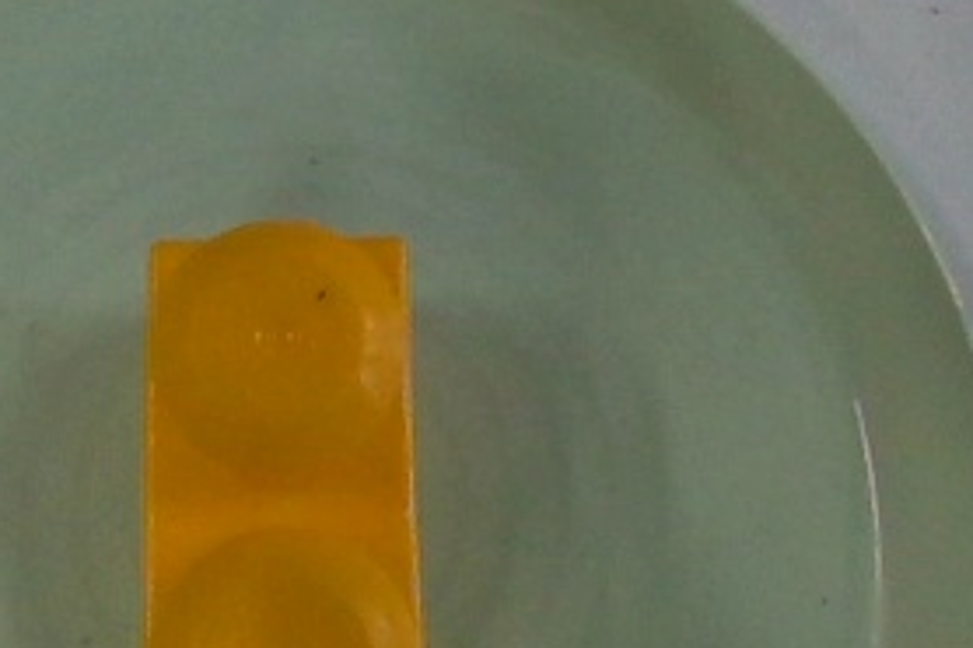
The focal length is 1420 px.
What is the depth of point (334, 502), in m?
0.142
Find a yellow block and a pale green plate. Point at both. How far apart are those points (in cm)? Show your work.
Yellow block: at (278, 534), depth ≈ 13.7 cm
Pale green plate: at (726, 180), depth ≈ 20.0 cm
Gap across the image ≈ 6.6 cm
Depth gap = 20.0 - 13.7 = 6.3 cm
Straight-line distance = √(gap across the image² + depth gap²) = √(6.6² + 6.3²) = 9.1 cm
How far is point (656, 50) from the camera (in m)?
0.200
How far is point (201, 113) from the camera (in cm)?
20.5
